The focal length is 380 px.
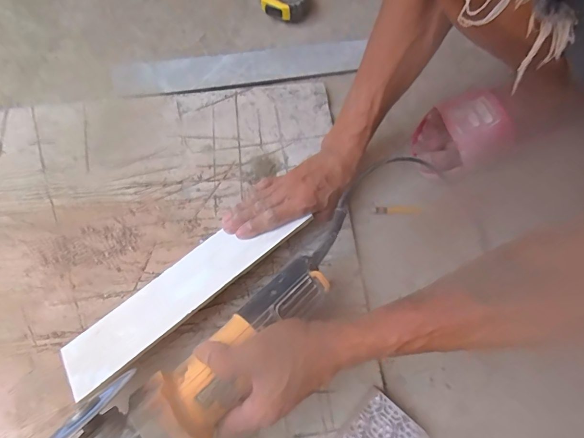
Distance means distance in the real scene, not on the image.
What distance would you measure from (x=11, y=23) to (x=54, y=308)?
0.44 m

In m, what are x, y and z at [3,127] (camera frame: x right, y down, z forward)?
(-0.381, -0.120, 0.467)

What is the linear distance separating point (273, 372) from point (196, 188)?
25.5 cm

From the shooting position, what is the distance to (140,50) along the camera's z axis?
544mm

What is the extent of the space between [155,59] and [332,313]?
432mm

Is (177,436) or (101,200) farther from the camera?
(101,200)

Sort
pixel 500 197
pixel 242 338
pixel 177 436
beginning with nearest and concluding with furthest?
pixel 177 436, pixel 242 338, pixel 500 197

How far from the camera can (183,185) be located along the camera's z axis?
18.59 inches

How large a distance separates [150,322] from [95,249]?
0.12 meters

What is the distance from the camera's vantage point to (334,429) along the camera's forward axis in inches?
15.34

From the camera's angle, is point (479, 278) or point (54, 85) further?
point (54, 85)

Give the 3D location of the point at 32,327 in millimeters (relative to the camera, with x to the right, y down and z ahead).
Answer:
(-284, 119, 390)

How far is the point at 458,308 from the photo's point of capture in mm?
299

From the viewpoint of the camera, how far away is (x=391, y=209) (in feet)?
1.61

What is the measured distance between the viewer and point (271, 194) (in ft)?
1.44

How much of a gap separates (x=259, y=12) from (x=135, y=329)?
0.49 m

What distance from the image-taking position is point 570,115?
477 millimetres

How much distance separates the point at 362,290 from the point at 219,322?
16.6 centimetres

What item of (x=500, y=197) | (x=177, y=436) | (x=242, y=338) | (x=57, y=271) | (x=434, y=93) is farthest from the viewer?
(x=434, y=93)

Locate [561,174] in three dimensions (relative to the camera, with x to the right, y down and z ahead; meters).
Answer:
(0.320, -0.053, 0.487)

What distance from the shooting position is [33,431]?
356mm

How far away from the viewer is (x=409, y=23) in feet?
1.27

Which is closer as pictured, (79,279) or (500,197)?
(79,279)
